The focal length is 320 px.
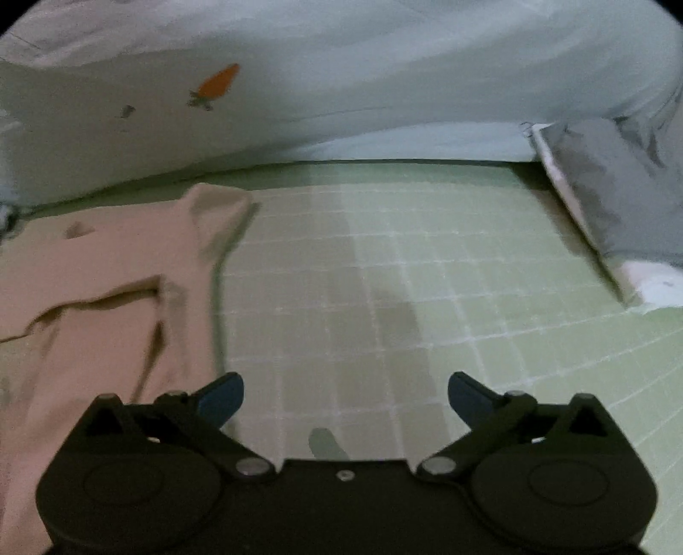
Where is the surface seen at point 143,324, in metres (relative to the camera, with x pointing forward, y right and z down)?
(0.239, -0.181, 0.025)

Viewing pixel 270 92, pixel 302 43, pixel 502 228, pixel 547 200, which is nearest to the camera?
pixel 302 43

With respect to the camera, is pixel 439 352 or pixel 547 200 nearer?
pixel 439 352

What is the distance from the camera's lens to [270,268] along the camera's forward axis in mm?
293

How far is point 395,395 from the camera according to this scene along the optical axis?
0.212 m

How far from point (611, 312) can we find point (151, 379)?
45.9cm

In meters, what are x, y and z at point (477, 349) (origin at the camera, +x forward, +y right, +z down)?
(0.237, 0.105, 0.043)

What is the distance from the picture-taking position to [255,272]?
28.9 cm

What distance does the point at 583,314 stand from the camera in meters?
0.264

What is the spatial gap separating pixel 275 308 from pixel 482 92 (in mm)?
373

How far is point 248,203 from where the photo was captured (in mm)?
357

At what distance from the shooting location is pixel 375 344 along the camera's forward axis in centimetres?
24.0

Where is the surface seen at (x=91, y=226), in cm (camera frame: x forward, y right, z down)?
(35.7, -38.8, -10.7)

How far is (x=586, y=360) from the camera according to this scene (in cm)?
22.6

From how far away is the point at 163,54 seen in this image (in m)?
0.224

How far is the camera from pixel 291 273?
29.1cm

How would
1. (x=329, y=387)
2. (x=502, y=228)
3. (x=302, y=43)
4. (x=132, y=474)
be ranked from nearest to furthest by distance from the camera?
(x=132, y=474)
(x=329, y=387)
(x=302, y=43)
(x=502, y=228)

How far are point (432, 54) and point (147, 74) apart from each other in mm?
327

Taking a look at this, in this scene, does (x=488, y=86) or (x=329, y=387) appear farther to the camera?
(x=488, y=86)

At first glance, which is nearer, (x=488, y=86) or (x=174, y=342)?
(x=174, y=342)

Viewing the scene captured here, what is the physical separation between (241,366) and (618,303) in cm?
40.8

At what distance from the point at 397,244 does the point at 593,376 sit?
9.32 inches

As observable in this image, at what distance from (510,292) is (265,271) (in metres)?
0.237
